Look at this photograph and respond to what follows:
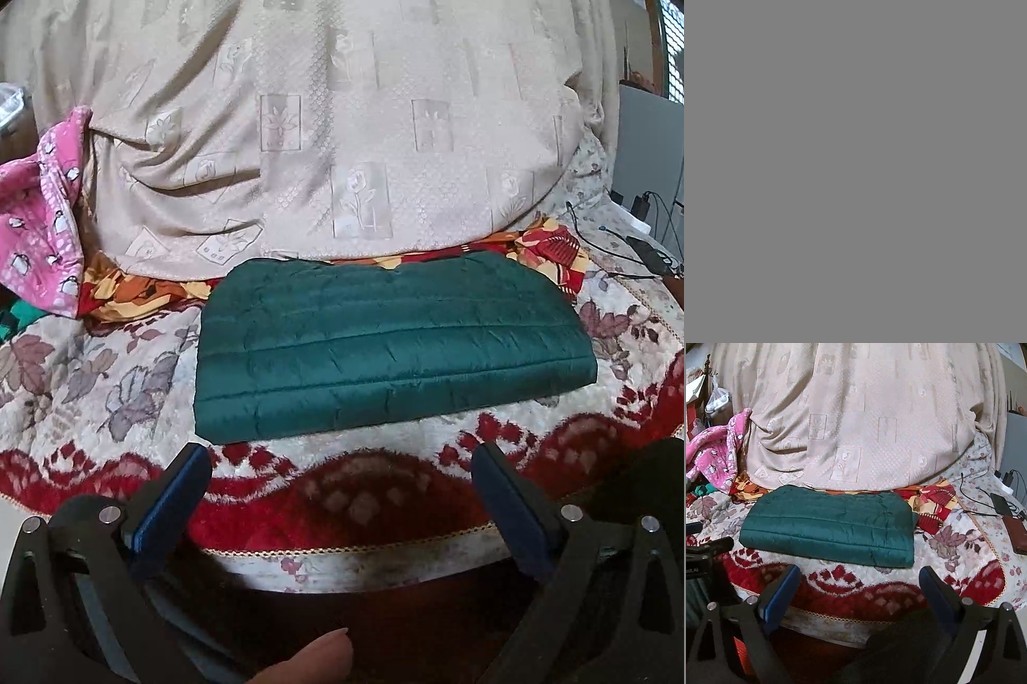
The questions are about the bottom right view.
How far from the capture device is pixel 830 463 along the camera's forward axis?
27.02 inches

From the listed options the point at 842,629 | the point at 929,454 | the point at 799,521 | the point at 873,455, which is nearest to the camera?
the point at 842,629

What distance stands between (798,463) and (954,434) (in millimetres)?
709

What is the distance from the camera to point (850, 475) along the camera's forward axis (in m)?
0.669

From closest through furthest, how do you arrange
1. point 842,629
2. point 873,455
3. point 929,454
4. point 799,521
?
1. point 842,629
2. point 799,521
3. point 929,454
4. point 873,455

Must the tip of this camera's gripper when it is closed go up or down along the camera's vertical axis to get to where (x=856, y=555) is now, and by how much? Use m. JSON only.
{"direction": "down", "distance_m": 0.044}

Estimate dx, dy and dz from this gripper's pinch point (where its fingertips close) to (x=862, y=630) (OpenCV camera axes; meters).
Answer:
(0.008, 0.177, 0.119)

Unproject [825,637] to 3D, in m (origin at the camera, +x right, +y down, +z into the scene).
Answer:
(-0.061, 0.241, 0.240)

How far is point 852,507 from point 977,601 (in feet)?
1.233

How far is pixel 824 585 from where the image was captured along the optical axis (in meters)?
0.310

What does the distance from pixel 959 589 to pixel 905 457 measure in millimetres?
533

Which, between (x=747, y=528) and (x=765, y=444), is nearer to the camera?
(x=747, y=528)

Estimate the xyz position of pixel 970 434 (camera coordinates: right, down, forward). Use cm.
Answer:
(51.8, -37.2, 53.1)

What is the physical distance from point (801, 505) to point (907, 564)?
29.8 cm

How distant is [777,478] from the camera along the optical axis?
27.39 inches

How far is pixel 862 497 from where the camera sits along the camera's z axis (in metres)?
0.484

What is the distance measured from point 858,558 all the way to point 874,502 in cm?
17.6

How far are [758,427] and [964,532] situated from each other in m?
1.024

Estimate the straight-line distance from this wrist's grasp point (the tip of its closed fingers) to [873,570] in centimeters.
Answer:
23.0

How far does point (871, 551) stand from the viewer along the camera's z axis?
0.317m

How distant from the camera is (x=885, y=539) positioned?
320 millimetres

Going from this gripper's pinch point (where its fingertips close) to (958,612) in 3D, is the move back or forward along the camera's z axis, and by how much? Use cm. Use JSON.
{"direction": "back", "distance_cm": 7.0}

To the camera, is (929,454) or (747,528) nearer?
(747,528)

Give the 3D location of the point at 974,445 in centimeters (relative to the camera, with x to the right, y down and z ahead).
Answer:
(58.6, -35.3, 58.9)

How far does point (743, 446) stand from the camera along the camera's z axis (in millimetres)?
718

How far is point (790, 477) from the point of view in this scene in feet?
2.314

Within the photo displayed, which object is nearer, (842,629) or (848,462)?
(842,629)
